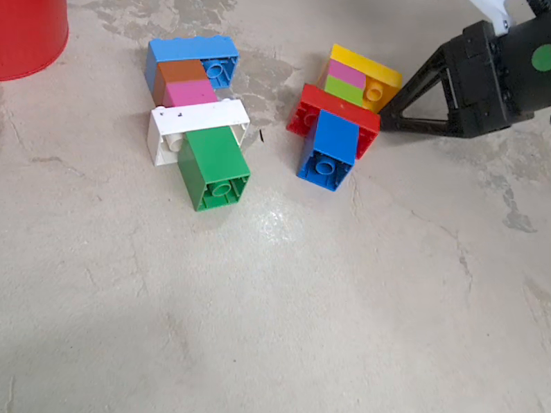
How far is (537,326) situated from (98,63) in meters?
0.376

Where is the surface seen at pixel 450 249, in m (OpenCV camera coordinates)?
(0.135, 0.031, 0.364)

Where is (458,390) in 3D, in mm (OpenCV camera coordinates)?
(119, 113, 303)

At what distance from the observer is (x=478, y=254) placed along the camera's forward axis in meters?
0.372

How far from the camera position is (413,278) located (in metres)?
0.337

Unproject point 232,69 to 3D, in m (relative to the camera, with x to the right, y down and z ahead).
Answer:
(-0.034, -0.098, 0.361)

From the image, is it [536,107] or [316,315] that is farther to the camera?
[536,107]

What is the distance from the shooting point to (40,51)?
12.39 inches

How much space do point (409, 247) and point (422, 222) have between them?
29 mm

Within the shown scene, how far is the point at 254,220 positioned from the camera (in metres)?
0.317

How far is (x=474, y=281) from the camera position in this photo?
0.356 m

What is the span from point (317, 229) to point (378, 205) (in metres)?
0.060

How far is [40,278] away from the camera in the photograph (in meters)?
0.253

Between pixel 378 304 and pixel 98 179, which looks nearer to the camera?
pixel 98 179

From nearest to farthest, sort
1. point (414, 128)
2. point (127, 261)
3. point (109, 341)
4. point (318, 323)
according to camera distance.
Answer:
point (109, 341) < point (127, 261) < point (318, 323) < point (414, 128)

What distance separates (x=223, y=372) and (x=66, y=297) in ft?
0.313

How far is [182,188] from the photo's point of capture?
31.2 cm

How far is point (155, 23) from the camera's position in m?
0.385

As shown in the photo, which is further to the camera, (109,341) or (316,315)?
(316,315)

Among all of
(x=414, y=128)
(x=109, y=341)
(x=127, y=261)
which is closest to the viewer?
(x=109, y=341)

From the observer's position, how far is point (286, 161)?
1.157 ft

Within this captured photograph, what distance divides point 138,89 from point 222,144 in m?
0.090

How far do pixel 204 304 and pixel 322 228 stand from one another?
0.336 ft
